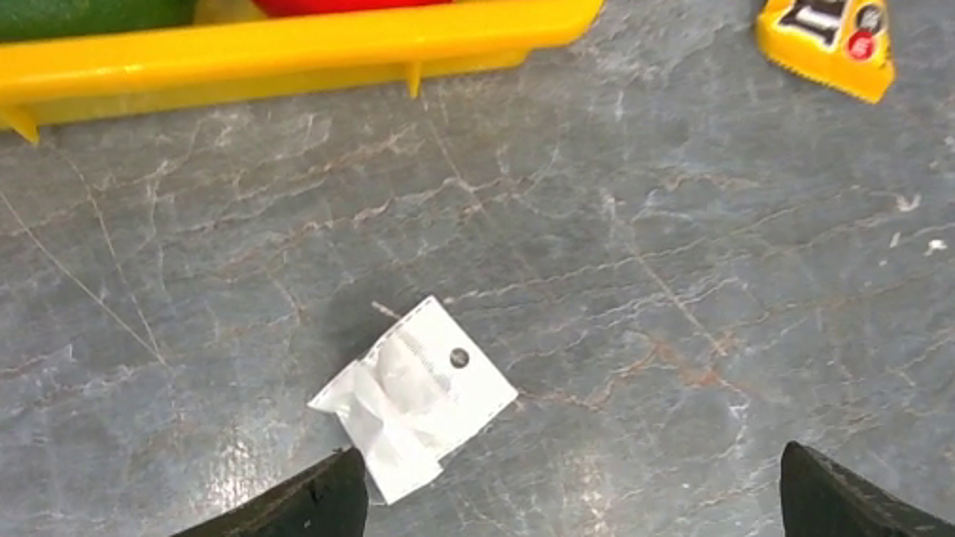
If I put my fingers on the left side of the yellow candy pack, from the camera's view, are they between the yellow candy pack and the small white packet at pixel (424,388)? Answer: yes
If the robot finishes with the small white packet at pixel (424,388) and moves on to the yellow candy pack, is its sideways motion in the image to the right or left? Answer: right
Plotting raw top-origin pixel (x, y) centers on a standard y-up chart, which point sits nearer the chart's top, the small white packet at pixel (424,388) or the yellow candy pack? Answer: the small white packet
